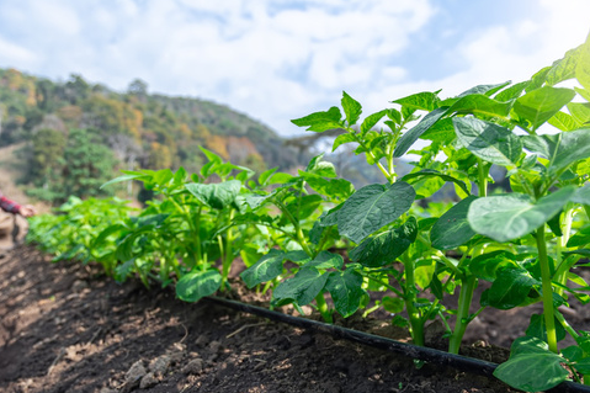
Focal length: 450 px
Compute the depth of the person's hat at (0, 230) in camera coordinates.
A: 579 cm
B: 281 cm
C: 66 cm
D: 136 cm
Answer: B: 281 cm
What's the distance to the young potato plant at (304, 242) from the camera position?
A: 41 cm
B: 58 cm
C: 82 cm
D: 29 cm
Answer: C: 82 cm
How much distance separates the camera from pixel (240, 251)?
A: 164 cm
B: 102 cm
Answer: B: 102 cm
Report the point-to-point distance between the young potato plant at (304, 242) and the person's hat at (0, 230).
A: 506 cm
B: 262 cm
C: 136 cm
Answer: B: 262 cm
